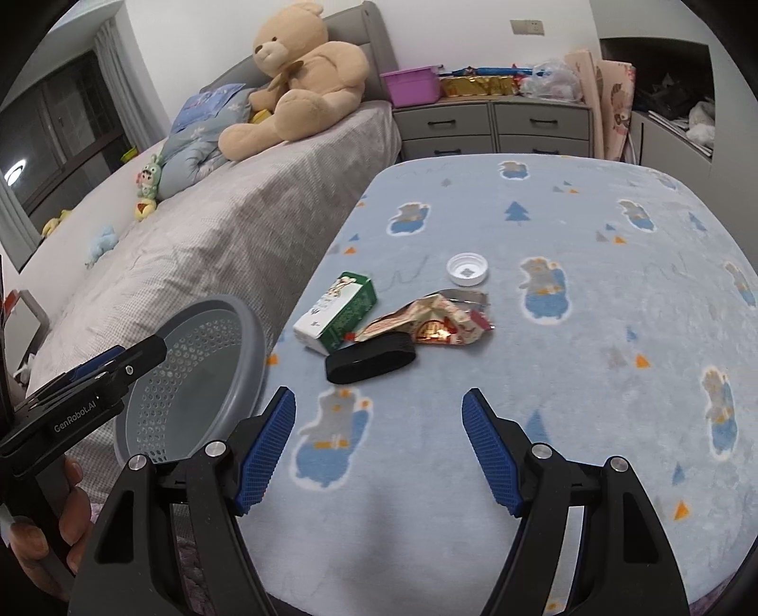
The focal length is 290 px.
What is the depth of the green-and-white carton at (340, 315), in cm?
27.1
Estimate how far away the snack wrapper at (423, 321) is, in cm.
23.4
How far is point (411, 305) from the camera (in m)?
0.233
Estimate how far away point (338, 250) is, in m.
0.374
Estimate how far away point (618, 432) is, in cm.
14.1
